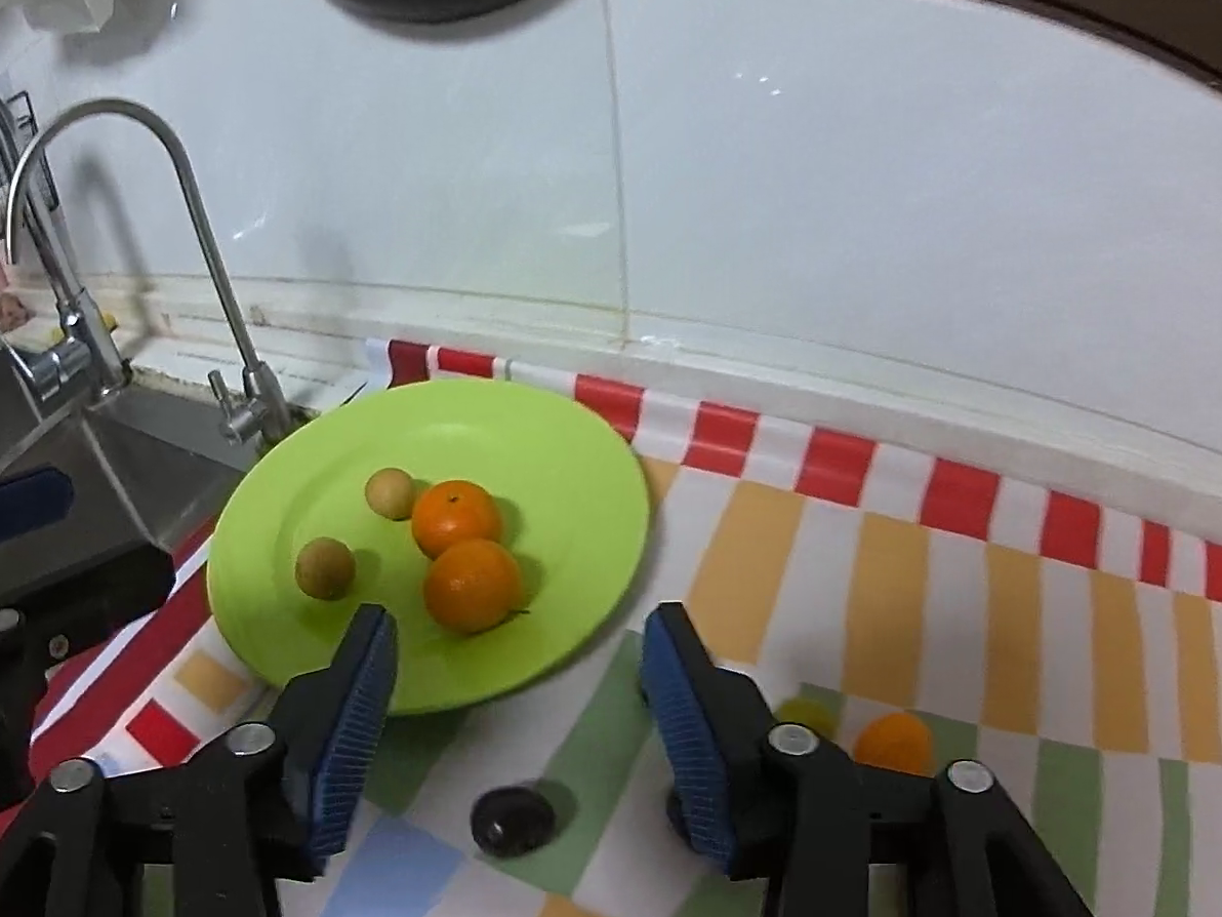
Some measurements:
breadth of the small orange at (473, 587): 4.0 centimetres
the striped cloth camera distance: 24.3 centimetres
range the plate at (564, 476) to the small orange at (473, 587): 9.5 centimetres
the plate camera depth: 31.6 centimetres
